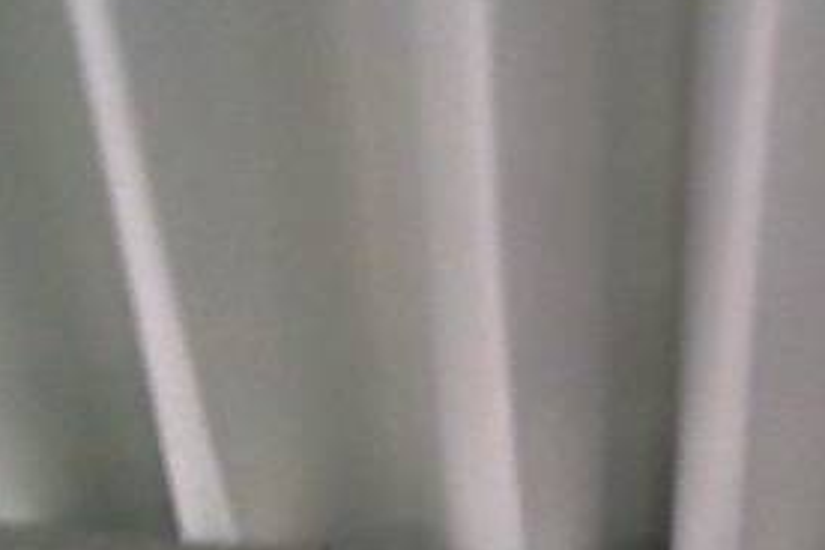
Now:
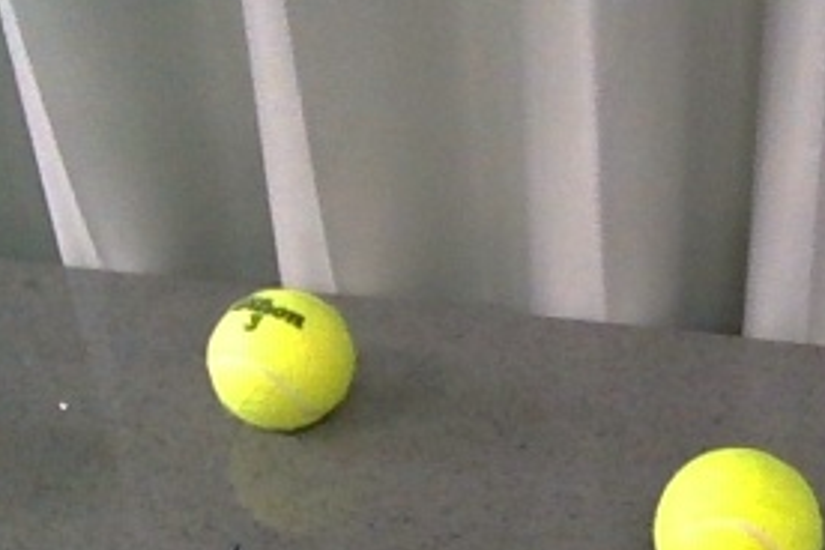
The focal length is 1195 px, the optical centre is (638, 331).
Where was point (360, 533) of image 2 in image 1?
out of view
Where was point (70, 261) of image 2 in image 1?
out of view
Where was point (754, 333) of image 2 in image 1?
out of view
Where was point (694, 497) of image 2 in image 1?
out of view
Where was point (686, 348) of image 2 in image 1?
out of view
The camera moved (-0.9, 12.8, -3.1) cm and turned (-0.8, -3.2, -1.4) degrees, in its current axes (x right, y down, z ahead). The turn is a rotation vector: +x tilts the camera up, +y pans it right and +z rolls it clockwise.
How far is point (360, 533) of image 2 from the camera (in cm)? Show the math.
Same point in image 1: out of view, so can't triangulate
Depth by eye ≈ 52.8 cm
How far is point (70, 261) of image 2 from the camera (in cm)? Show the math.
Same point in image 1: out of view, so can't triangulate
Depth by eye ≈ 73.1 cm
